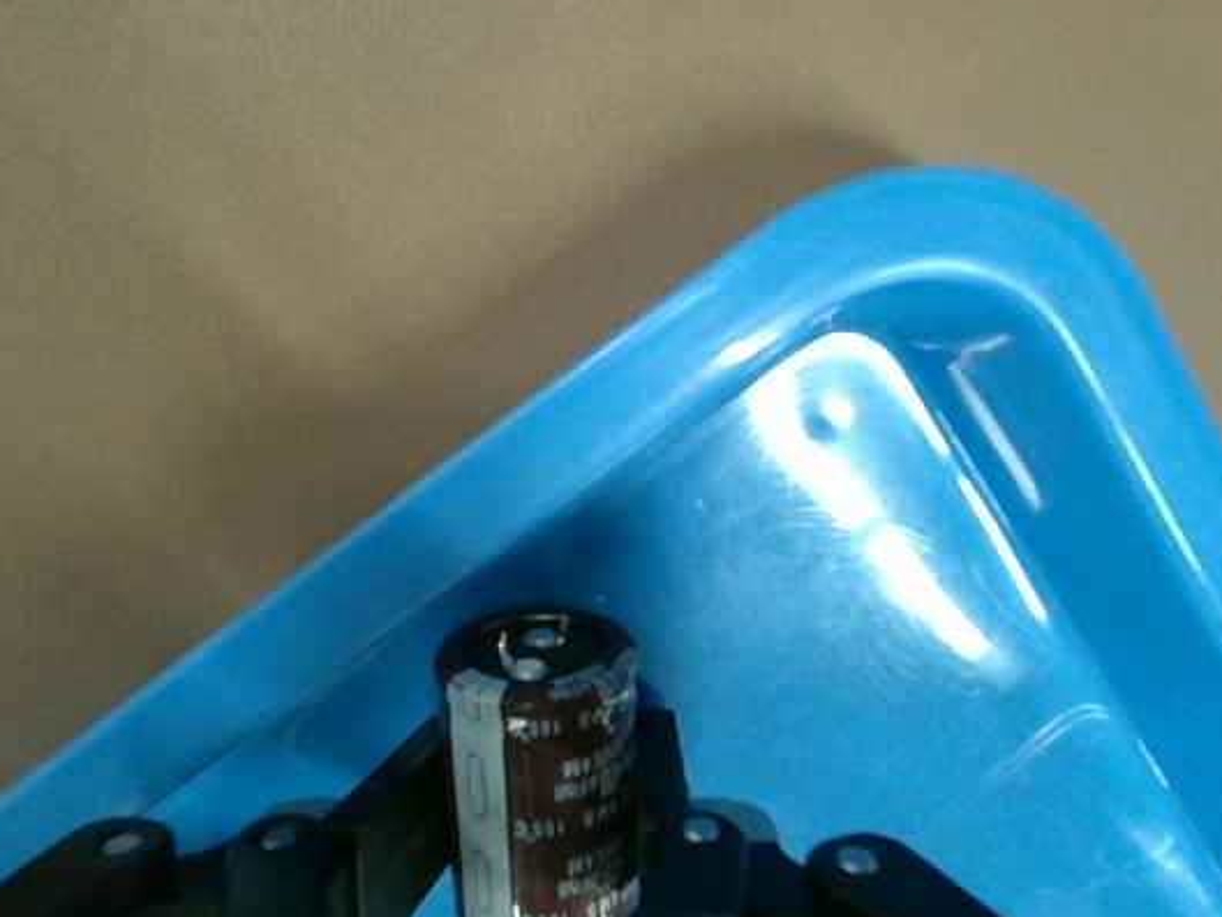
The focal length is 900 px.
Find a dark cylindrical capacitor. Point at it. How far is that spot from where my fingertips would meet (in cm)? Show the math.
Where the fingertips would meet: pixel (542, 792), depth ≈ 16.4 cm
Dark cylindrical capacitor: pixel (537, 684), depth ≈ 12.0 cm
Ahead = object depth - fingertip depth = 12.0 - 16.4 = -4.4 cm
Right of the fingertips ≈ 0.2 cm
Down from the fingertips ≈ -3.1 cm
Straight-line distance = √(ahead² + right² + down²) = √((-4.4)² + 0.2² + (-3.1)²) = 5.4 cm
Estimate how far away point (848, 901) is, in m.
0.102
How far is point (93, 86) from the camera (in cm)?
12.4
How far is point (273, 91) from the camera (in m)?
0.127
